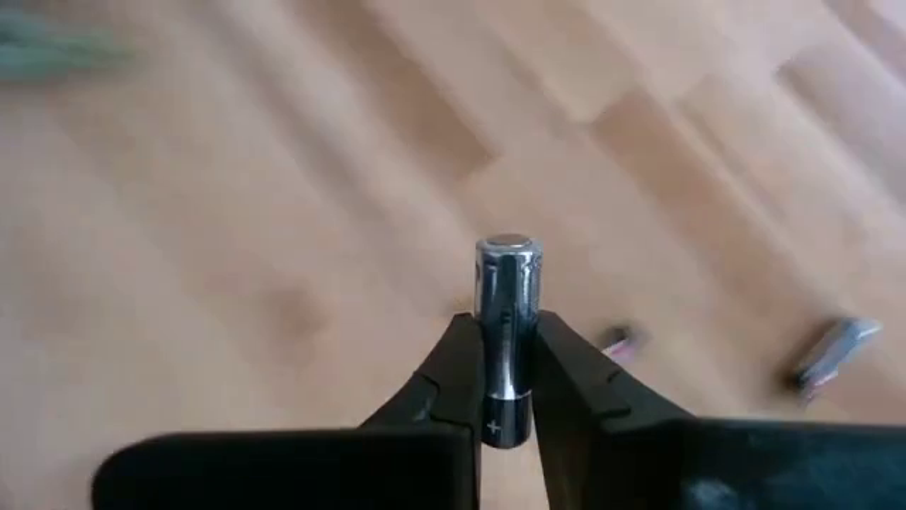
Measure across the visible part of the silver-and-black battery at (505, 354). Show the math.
Actual size: about 4.5 cm
Edges: (503, 448), (509, 234)
Size in pixels = sqrt((509 - 503)^2 + (448 - 234)^2) = 214 px
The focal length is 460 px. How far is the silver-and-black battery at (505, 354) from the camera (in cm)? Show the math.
Depth = focal length * actual size / size in pixels = 460 * 4.5 / 214 = 9.7 cm
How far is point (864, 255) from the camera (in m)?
0.233
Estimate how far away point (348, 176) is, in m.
0.267
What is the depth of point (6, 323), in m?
0.293
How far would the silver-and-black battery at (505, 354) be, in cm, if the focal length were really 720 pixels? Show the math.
Depth = focal length * actual size / size in pixels = 720 * 4.5 / 214 = 15.1 cm
